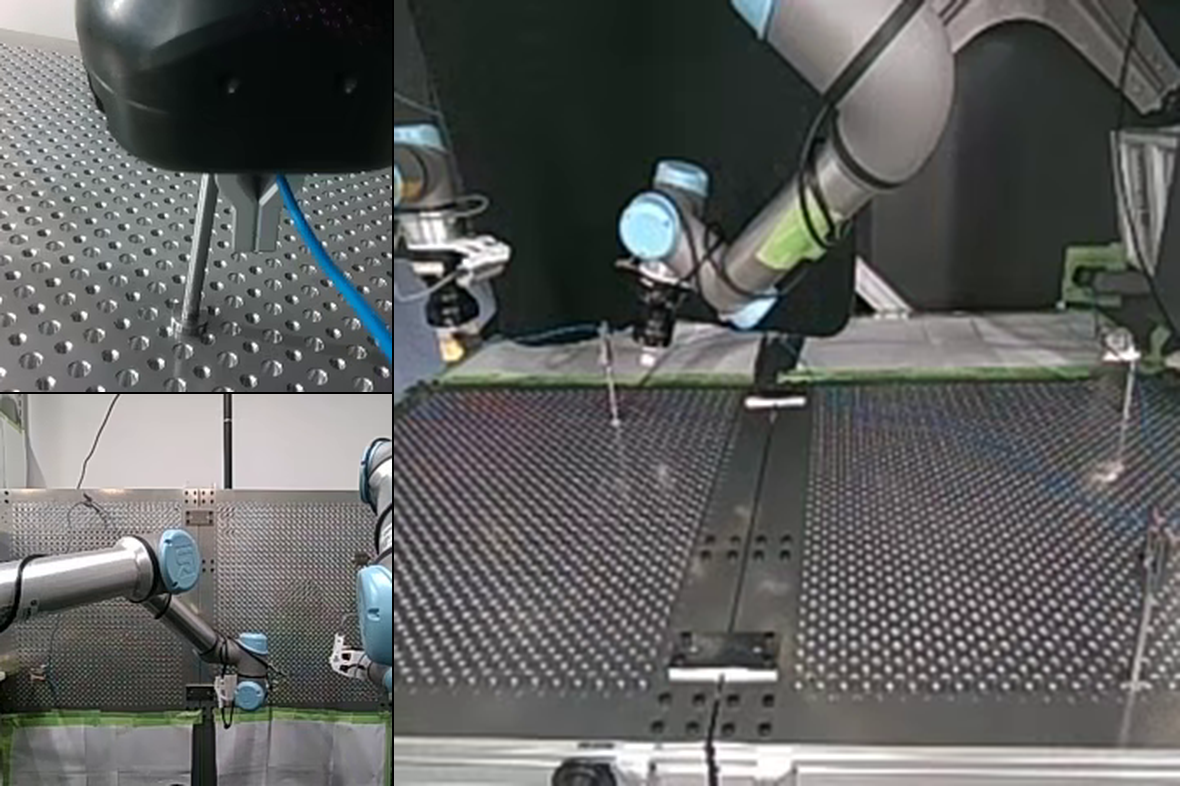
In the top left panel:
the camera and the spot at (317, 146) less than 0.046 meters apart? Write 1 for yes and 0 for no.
0
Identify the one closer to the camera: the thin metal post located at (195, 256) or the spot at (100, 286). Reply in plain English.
The thin metal post located at (195, 256) sits closer.
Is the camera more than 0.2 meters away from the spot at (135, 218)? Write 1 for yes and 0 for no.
1
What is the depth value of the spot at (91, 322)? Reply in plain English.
Looks like 0.243 meters.
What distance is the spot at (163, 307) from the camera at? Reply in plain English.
About 0.258 meters from the camera.
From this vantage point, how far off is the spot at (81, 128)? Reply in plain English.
0.436 meters.
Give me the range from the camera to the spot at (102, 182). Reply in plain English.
Roughly 0.363 meters from the viewpoint.
